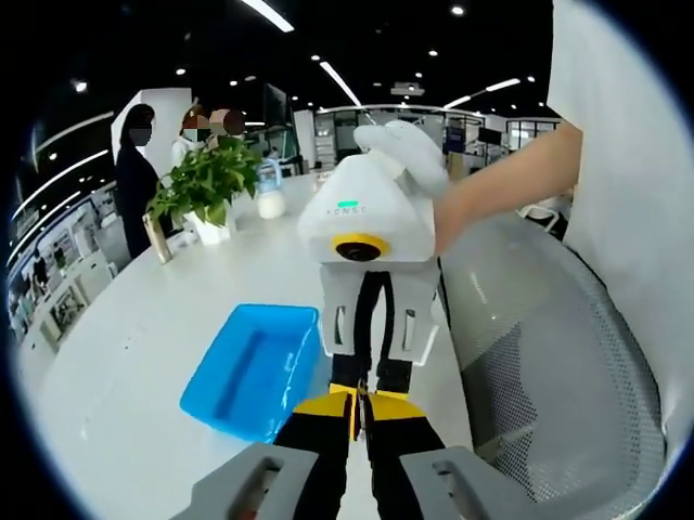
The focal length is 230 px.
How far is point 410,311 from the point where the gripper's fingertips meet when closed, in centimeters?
5.7

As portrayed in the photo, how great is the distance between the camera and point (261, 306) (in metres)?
0.28

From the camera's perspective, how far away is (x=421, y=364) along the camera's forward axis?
0.14m

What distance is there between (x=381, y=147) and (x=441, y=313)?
272mm

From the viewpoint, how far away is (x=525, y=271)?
248 millimetres

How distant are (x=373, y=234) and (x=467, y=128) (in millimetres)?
5802

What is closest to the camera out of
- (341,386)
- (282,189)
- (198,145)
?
(341,386)

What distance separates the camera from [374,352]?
0.910ft

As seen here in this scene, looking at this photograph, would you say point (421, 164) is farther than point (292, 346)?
No

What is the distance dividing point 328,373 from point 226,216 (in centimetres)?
53.0

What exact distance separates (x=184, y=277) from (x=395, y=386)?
577 millimetres

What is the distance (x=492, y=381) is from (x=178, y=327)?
1.665 feet

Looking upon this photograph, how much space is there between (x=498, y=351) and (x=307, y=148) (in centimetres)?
542.7

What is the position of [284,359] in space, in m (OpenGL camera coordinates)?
(-0.097, -0.099, -0.269)

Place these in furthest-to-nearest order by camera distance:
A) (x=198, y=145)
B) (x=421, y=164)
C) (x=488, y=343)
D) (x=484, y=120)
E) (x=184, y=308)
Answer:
(x=484, y=120) > (x=198, y=145) > (x=184, y=308) > (x=488, y=343) > (x=421, y=164)

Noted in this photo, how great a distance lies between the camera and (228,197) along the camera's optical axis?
54.1 centimetres

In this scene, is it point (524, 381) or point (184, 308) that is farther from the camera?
point (184, 308)

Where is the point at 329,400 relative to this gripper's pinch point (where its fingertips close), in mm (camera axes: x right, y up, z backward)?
(-18, 3, 19)

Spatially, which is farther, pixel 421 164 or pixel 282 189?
pixel 282 189

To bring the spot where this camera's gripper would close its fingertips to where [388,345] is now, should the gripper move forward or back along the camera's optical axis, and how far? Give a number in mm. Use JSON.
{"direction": "forward", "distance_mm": 29}

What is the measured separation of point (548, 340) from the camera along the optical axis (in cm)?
19.1

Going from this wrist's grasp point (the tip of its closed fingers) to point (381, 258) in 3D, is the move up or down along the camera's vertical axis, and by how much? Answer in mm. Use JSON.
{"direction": "up", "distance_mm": 71}

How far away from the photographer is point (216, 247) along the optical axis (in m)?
0.59

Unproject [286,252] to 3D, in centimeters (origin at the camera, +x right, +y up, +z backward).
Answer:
(-17.1, 6.6, -50.9)

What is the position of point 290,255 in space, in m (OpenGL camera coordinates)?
(-0.160, 0.060, -0.501)

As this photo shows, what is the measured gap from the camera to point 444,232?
0.17m

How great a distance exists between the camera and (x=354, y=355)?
0.494 feet
